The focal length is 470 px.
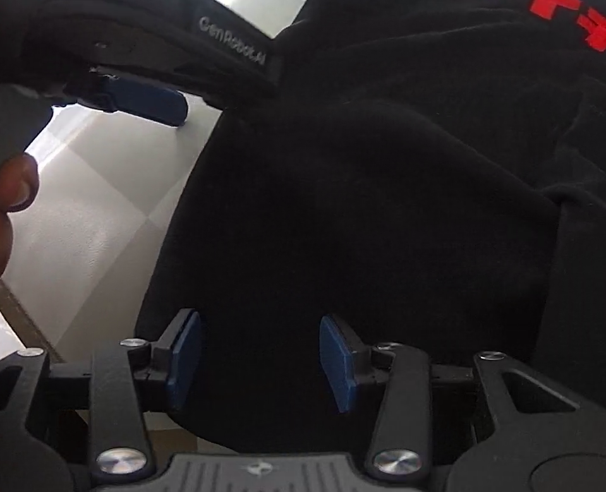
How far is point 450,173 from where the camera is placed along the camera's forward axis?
0.619 ft

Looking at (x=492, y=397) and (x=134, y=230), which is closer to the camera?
(x=492, y=397)

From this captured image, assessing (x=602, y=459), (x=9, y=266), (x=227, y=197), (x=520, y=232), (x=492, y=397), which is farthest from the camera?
(x=9, y=266)

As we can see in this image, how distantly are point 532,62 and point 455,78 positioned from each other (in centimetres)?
5.1

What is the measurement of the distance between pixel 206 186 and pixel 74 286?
85mm

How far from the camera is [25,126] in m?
0.123

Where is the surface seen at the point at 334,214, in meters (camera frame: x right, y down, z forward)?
(0.013, -0.013, 0.194)

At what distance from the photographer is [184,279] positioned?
0.189 m

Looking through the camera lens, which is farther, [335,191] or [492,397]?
[335,191]

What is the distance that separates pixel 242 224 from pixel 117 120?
0.421ft

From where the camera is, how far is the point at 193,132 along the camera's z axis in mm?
241

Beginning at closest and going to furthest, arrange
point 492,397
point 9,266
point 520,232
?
point 492,397
point 520,232
point 9,266

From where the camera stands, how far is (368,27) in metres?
0.259

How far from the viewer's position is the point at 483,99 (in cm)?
22.2

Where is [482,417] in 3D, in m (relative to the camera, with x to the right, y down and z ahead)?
(0.032, 0.030, 0.074)

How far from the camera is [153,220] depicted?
0.220m

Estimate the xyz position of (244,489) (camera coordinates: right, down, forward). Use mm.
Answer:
(-7, 31, 53)

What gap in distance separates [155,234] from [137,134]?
2.84 inches

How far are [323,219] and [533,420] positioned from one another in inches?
5.42

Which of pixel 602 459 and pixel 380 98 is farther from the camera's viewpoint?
pixel 380 98

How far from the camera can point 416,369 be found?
0.088 m

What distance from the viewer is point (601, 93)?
21.3cm

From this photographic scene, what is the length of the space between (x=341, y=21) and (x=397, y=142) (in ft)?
0.372
